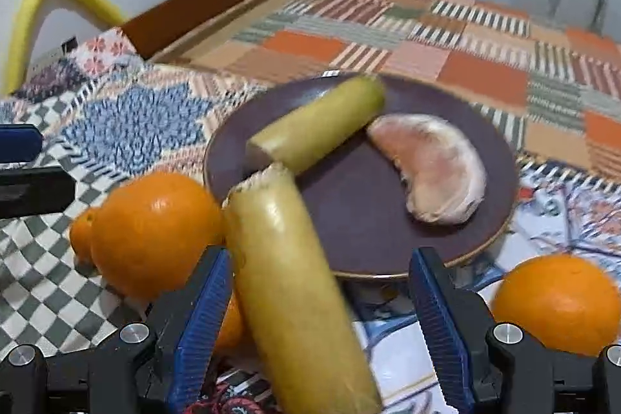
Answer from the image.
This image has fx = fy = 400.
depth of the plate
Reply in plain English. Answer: The camera is separated from the plate by 0.236 metres.
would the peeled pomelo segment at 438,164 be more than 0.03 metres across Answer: Yes
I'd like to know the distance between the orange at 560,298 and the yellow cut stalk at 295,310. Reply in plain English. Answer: The actual distance between the orange at 560,298 and the yellow cut stalk at 295,310 is close to 0.103 metres.
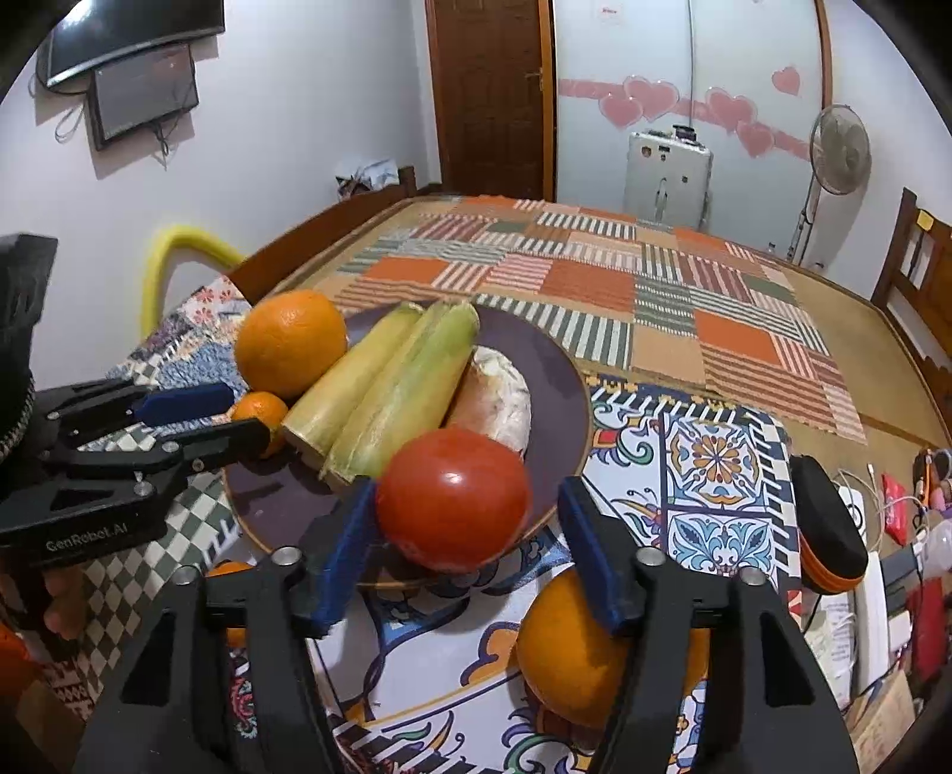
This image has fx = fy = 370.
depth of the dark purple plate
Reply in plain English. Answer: The camera is separated from the dark purple plate by 0.157 metres.
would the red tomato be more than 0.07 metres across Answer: No
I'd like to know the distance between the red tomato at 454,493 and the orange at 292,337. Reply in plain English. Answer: The actual distance between the red tomato at 454,493 and the orange at 292,337 is close to 0.122 metres.
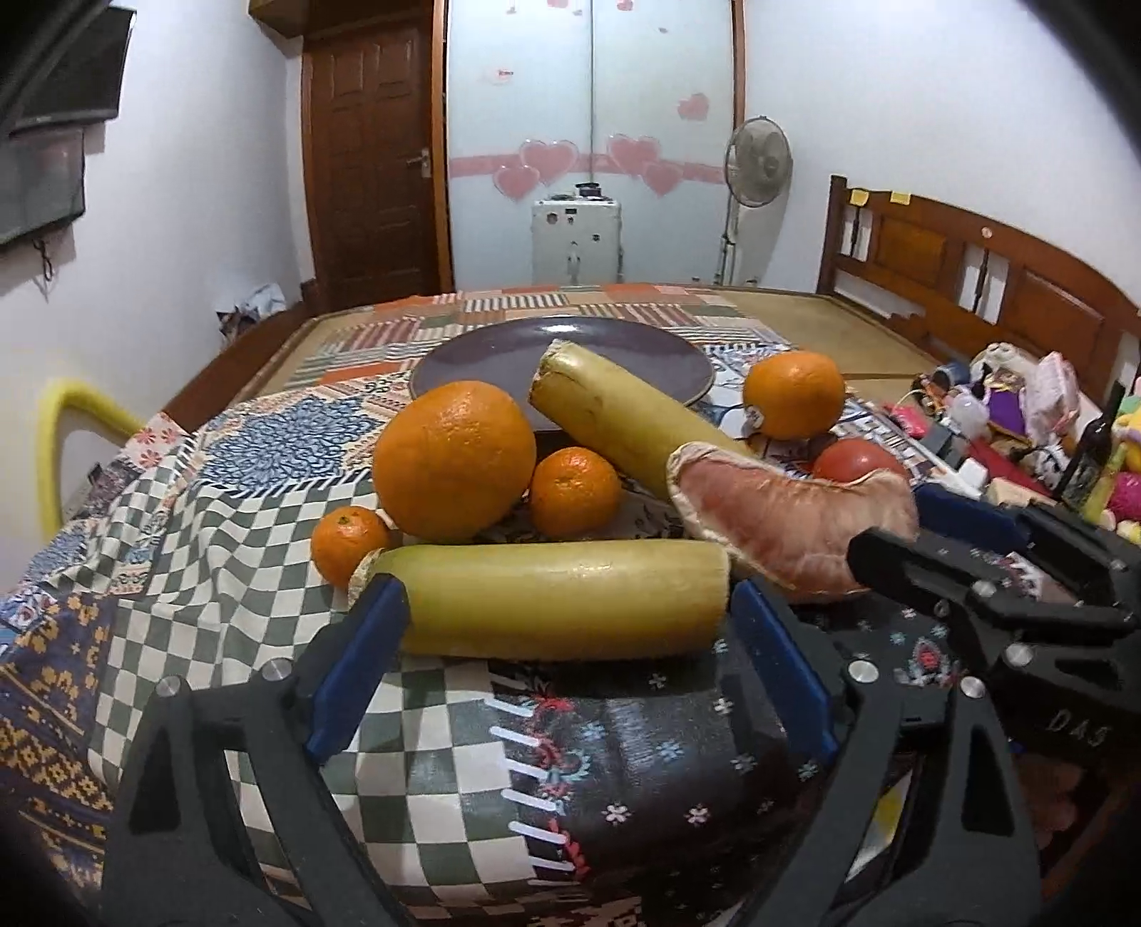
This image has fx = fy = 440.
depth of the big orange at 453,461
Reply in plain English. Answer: The camera is separated from the big orange at 453,461 by 0.144 metres.
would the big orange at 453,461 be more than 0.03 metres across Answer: Yes
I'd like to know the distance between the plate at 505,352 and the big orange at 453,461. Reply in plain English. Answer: The actual distance between the plate at 505,352 and the big orange at 453,461 is close to 0.192 metres.
